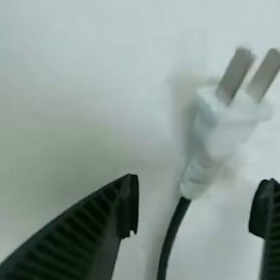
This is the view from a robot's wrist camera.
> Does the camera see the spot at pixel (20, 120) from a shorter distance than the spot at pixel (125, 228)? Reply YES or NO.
NO.
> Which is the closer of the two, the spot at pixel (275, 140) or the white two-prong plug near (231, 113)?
The white two-prong plug near (231, 113).
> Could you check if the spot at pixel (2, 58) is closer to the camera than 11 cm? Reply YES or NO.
NO.
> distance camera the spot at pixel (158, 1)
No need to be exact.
Approximately 14 cm.
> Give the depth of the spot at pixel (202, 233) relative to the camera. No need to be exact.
Approximately 17 cm.
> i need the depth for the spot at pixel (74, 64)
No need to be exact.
Approximately 15 cm.
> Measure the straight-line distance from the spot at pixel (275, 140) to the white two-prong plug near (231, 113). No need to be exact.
Approximately 3 cm.
